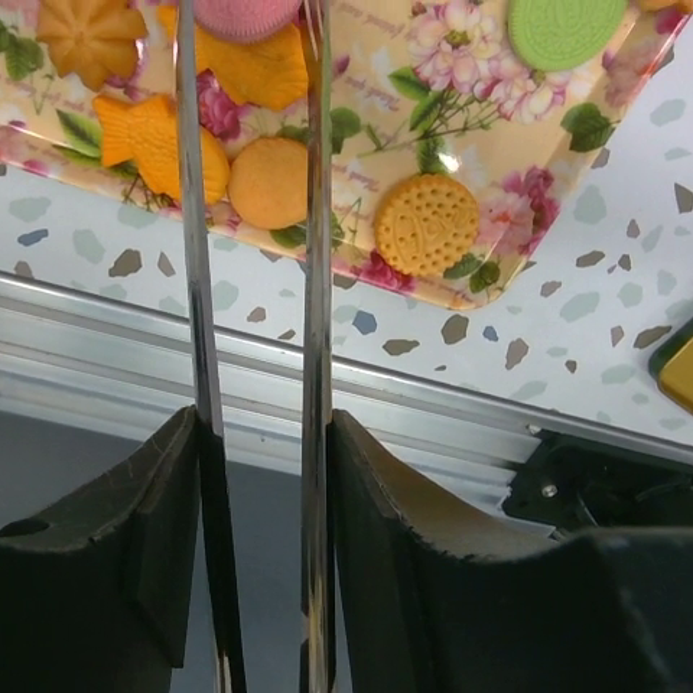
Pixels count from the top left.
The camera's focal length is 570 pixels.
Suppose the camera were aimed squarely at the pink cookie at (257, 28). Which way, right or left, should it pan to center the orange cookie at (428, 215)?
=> Right.
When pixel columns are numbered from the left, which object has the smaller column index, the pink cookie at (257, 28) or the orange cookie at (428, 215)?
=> The pink cookie.
